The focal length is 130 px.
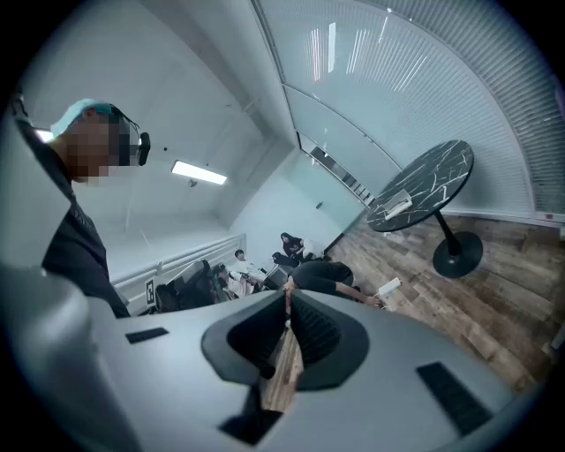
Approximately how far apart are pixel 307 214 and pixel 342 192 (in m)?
1.028

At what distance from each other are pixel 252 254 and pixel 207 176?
247.3 centimetres

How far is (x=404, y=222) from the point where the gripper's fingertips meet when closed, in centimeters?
67.7

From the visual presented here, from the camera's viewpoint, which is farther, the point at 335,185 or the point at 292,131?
the point at 335,185

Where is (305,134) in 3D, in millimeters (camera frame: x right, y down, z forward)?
(385, -1698, 2248)

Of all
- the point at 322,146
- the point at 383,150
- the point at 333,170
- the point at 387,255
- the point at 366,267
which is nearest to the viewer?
the point at 383,150

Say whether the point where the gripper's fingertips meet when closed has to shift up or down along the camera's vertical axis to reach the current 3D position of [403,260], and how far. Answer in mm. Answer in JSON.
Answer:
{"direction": "down", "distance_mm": 334}

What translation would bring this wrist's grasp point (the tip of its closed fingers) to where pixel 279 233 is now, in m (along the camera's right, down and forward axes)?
(-0.137, 0.212, 3.469)

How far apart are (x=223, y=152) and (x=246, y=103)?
1.225m

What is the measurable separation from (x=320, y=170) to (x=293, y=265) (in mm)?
2405

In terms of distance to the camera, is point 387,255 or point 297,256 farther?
point 297,256

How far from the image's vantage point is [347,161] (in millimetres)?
1946

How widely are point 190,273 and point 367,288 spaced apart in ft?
5.557

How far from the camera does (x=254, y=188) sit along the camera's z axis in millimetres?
3662

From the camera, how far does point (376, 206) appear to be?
904mm

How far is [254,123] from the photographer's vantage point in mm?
2784

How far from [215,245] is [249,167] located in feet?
7.797

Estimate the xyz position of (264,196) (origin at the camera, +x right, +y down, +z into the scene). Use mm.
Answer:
(-561, -754, 3606)

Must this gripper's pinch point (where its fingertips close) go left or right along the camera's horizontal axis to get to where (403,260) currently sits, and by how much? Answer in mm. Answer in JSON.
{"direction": "right", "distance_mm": 1242}

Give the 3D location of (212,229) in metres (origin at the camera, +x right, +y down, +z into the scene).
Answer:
(-2.058, 0.179, 3.513)

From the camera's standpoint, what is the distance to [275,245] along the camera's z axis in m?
3.624

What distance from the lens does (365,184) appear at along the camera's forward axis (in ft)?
6.788

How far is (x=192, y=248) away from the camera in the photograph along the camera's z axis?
212.9 cm

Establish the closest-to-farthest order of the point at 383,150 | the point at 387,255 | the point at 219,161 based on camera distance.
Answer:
the point at 383,150
the point at 387,255
the point at 219,161

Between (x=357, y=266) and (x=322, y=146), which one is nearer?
(x=357, y=266)

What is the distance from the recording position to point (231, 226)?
3948 mm

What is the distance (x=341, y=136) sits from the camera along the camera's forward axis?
4.875 ft
